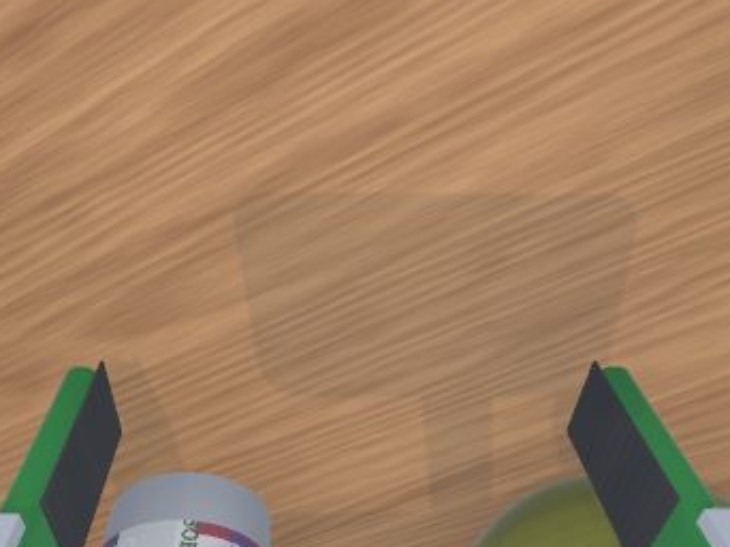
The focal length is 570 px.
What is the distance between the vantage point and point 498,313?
13.7 centimetres

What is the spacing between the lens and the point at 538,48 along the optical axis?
104 mm

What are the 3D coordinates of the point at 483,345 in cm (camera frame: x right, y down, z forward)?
(2.8, 1.8, 14.2)

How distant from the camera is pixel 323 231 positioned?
119 millimetres

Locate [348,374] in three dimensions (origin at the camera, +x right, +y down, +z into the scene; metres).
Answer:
(-0.004, 0.026, 0.143)

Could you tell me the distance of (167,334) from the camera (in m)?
0.130

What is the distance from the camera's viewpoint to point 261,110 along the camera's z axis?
10.4 cm

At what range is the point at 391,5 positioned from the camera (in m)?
0.097

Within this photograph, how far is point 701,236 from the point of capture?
13.0 cm

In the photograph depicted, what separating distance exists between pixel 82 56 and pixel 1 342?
71 mm

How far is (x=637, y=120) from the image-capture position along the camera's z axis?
0.372ft

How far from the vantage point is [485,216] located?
0.122 metres

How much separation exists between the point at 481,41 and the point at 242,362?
8.6 cm

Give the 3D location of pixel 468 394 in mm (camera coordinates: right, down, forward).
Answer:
(27, 32, 151)
